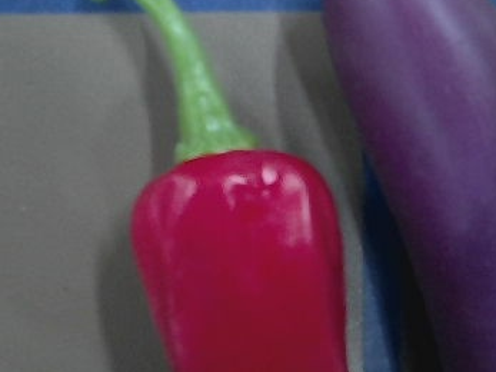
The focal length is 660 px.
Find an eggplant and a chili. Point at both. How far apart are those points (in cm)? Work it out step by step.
Eggplant: at (472, 192), depth ≈ 13.3 cm
Chili: at (243, 292), depth ≈ 12.9 cm
Offset across the image ≈ 5.0 cm
Depth offset = 13.3 − 12.9 = 0.4 cm
Straight-line distance = √(offset across the image² + depth offset²) = √(5.0² + 0.4²) = 5.0 cm
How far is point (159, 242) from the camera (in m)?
0.13
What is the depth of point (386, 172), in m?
0.14
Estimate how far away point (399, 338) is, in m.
0.17
